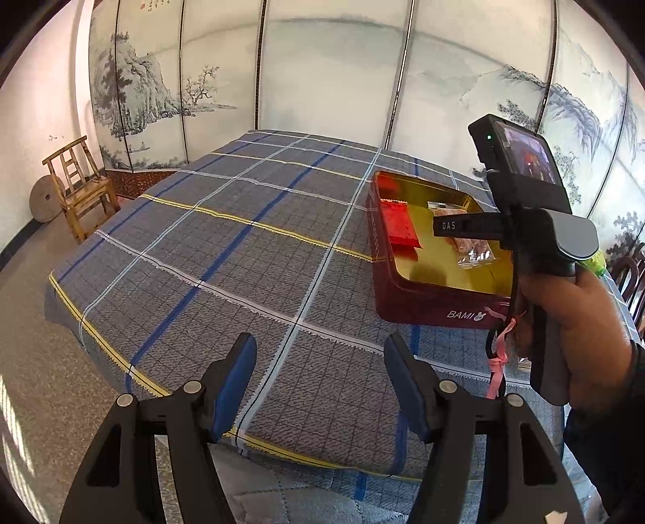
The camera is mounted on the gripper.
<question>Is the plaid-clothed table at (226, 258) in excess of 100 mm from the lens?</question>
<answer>yes</answer>
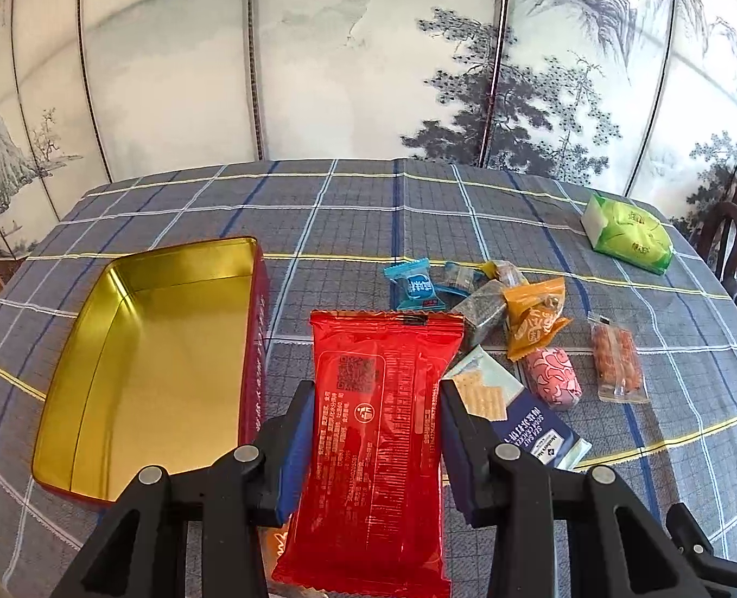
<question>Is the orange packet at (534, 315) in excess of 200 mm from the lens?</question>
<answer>yes</answer>
